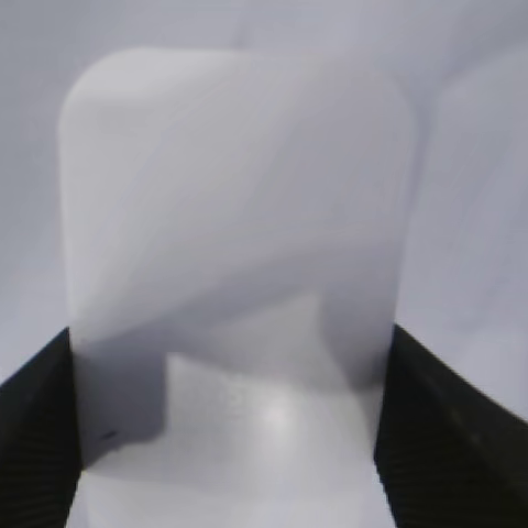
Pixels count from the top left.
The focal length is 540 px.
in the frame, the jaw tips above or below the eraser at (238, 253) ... Below
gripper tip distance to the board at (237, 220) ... 3.9 cm
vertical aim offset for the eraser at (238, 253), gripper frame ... Up 3.2 cm
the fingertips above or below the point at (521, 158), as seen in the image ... Below
